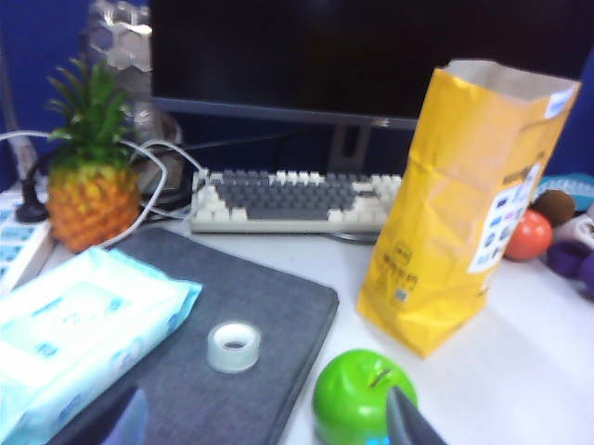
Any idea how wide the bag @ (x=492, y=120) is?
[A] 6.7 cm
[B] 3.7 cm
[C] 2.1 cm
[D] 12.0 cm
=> D
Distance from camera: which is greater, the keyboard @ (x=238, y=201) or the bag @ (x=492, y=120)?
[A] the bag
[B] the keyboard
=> B
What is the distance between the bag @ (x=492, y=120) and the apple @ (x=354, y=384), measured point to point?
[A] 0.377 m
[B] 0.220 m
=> B
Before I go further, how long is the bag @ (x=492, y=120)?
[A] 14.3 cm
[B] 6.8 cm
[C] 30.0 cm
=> C
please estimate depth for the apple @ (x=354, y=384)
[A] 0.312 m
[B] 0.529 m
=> A
